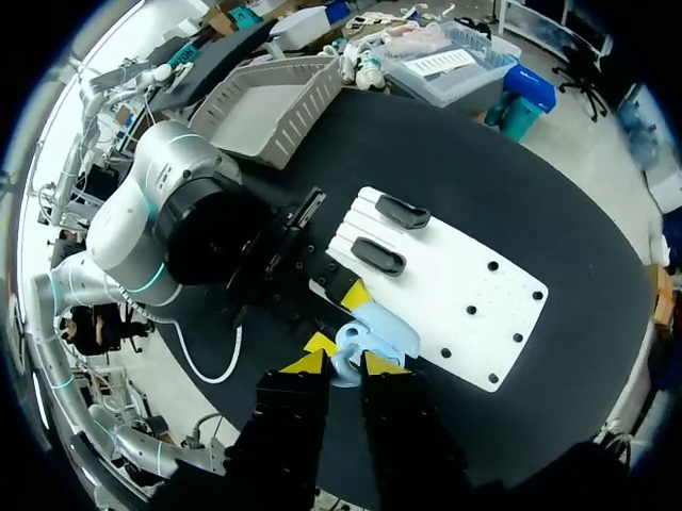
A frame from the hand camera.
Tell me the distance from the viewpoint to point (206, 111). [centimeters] Estimated at 38.2 centimeters.
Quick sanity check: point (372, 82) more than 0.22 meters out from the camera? Yes.
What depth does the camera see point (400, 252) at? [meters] Maybe 0.272 meters.
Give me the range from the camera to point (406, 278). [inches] 10.5 inches, roughly.
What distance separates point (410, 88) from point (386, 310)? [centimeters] approx 58.9 centimeters
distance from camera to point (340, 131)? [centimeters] I'd estimate 32.7 centimeters.
